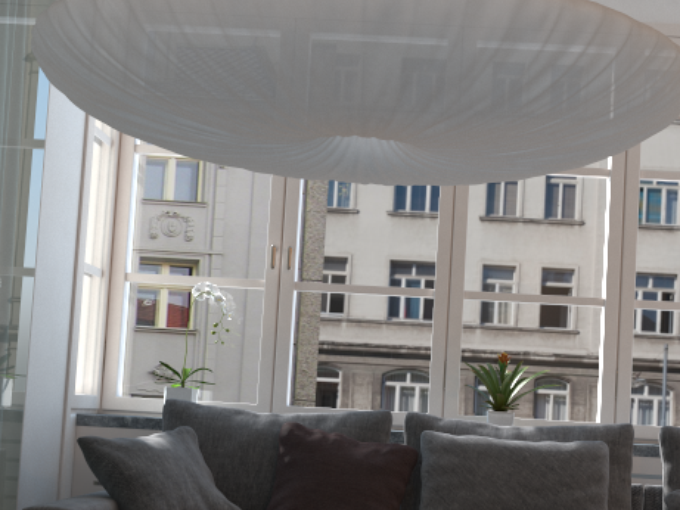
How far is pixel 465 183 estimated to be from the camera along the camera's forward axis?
10.8ft

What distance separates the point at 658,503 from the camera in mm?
4537

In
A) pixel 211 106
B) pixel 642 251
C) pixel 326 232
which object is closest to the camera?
pixel 211 106

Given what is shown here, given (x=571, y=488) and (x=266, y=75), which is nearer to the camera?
(x=266, y=75)

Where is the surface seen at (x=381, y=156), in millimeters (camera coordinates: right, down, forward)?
(99, -230, 3088)

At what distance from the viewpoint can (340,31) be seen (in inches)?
92.0

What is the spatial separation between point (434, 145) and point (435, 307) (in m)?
2.50

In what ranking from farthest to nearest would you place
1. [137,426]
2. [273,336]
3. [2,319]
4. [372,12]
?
1. [273,336]
2. [137,426]
3. [2,319]
4. [372,12]

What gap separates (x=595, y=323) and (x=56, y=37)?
57.0m

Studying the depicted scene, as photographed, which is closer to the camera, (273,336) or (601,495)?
(601,495)

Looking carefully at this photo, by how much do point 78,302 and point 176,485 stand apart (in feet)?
3.27

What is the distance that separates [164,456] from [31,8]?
4.93ft

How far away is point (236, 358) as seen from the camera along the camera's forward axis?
205 feet

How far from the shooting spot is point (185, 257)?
63.8 metres

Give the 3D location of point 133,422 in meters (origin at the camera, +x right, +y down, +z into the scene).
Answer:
(-0.78, 0.63, 4.96)

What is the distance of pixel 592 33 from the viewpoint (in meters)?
2.40

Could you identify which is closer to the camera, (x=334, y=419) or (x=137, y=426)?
(x=334, y=419)

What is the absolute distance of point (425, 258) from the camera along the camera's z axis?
61554 millimetres

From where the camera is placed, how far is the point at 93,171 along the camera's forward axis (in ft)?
108

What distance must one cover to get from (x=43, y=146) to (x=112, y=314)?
1.08m

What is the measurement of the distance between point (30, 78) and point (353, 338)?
5800 cm

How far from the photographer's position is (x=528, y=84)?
8.12 ft

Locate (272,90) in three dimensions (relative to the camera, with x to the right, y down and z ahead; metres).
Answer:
(-0.13, -0.31, 2.53)
